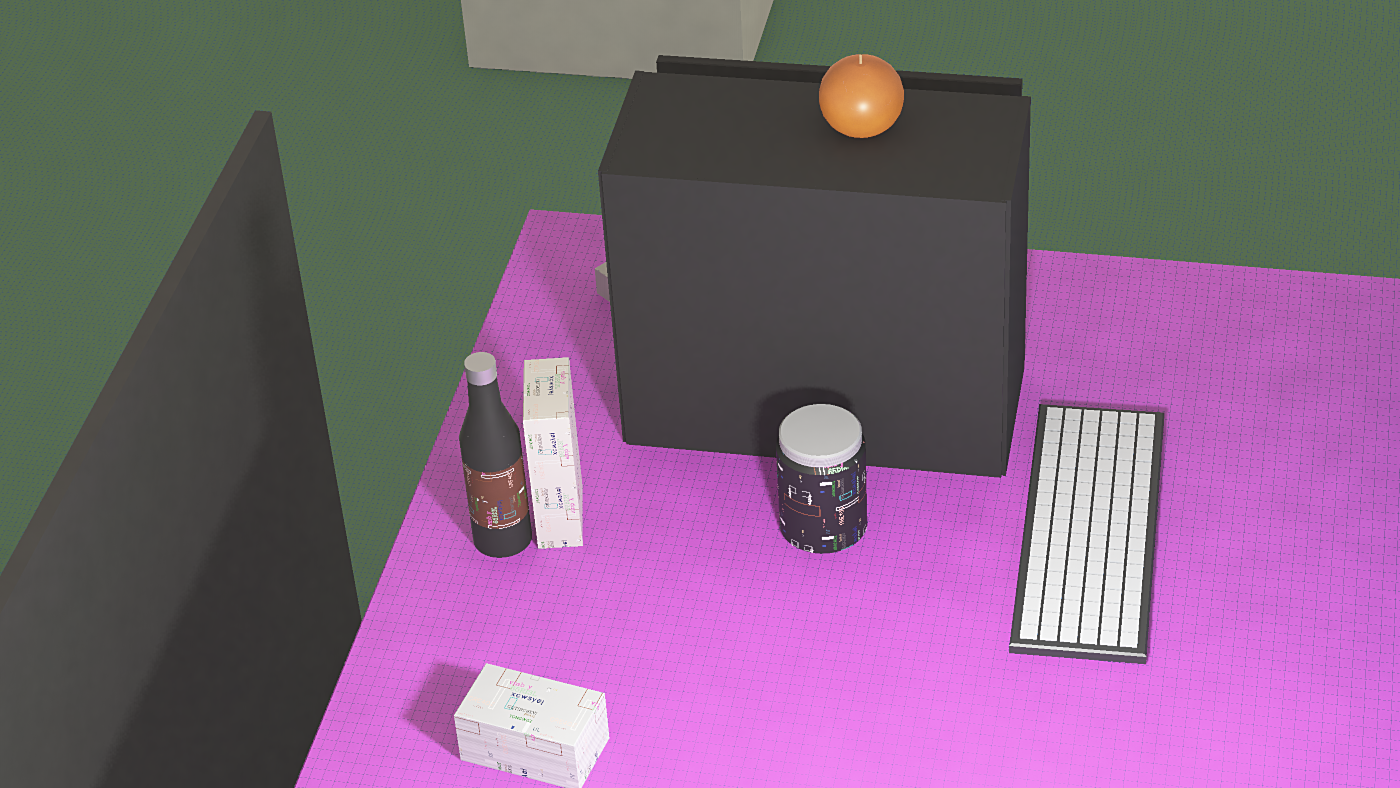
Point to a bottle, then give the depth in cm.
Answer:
[493, 465], 288.7 cm

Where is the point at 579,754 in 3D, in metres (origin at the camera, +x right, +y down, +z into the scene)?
(-0.110, 0.330, 2.698)

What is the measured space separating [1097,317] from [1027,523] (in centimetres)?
35.6

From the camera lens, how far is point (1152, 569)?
9.469 feet

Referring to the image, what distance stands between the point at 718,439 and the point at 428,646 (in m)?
0.393

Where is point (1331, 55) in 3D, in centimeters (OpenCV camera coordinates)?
(103.7, -55.6, 484.3)

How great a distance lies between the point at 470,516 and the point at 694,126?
17.70 inches

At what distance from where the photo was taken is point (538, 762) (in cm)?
271.5

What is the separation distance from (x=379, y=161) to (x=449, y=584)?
1920mm

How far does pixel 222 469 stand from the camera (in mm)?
3360

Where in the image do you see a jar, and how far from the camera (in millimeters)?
(821,479), 2874 millimeters

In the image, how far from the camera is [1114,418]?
10.019 feet

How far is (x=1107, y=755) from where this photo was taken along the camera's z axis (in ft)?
8.922

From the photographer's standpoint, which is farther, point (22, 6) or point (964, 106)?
point (22, 6)

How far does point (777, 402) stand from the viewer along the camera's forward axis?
3011 mm

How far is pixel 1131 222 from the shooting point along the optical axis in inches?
178.22

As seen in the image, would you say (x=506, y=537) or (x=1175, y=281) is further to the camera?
(x=1175, y=281)

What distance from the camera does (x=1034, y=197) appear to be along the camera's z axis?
180.66 inches

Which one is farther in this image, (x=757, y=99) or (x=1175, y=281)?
(x=1175, y=281)
